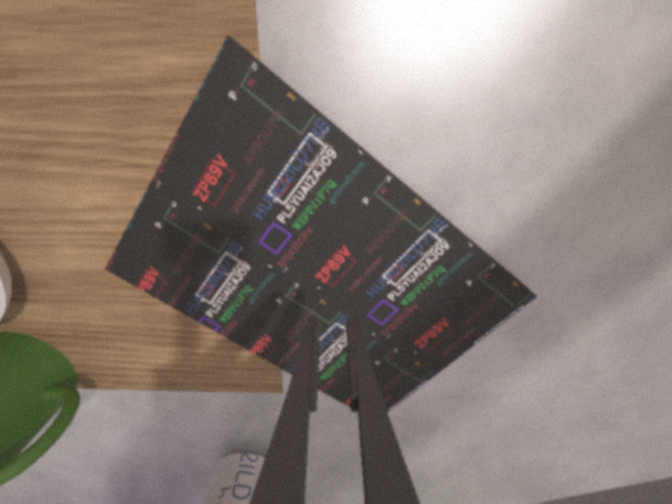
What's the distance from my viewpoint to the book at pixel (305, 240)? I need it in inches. The camera is 7.7 in from the book at pixel (305, 240).
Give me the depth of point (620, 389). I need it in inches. Depth: 10.6 in.
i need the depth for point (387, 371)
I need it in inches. I'd say 9.6 in.
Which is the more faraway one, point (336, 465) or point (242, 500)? Point (336, 465) lies farther out.
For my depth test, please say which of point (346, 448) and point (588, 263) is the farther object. Point (346, 448) is further.
